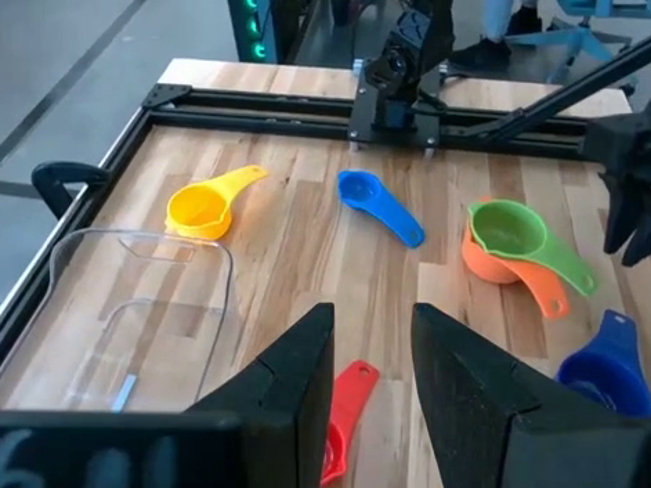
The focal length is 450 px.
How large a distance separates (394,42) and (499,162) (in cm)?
22.0

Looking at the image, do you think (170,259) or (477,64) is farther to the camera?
(477,64)

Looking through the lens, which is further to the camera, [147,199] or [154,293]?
[147,199]

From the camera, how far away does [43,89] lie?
2.39 meters

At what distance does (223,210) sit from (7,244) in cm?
158.4

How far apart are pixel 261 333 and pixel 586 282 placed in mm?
336

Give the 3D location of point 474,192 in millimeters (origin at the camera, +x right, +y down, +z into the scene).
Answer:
(197, -67, 584)

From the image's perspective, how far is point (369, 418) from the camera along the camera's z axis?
0.41 meters

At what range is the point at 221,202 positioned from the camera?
21.32 inches

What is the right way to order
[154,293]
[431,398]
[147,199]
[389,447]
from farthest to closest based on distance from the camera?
[147,199] > [154,293] > [389,447] > [431,398]

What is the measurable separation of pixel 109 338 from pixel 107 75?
243.6 centimetres

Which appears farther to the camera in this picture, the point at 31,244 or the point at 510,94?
the point at 31,244

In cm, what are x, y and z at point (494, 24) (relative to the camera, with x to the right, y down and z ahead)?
(87.0, -113.3, 227.6)

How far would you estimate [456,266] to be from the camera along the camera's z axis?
0.51m

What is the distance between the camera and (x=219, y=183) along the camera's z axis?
553mm

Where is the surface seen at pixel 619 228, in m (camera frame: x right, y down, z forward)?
(0.284, -0.015, 0.421)

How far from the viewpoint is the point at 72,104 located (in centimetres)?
229.3

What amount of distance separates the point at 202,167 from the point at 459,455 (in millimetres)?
608

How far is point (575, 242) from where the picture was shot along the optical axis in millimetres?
526

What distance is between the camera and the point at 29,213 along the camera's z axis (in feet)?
5.91

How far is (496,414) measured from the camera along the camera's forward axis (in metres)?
0.06

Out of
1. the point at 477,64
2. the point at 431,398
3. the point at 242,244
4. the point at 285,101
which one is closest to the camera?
the point at 431,398

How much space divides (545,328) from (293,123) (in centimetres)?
43.4
